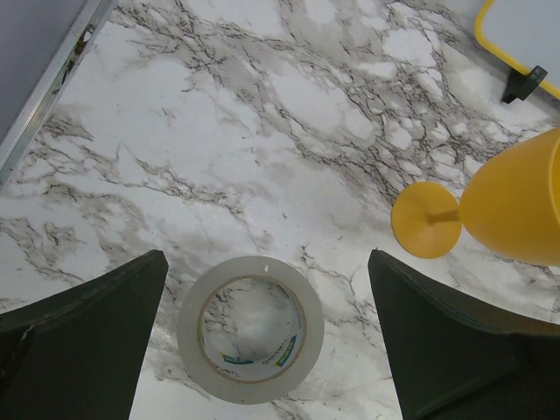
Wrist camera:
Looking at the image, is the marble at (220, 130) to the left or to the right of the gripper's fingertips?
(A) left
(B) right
(A) left
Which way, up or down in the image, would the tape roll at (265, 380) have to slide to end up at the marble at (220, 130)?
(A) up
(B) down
(A) up
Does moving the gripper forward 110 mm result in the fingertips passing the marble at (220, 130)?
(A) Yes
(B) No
(B) No
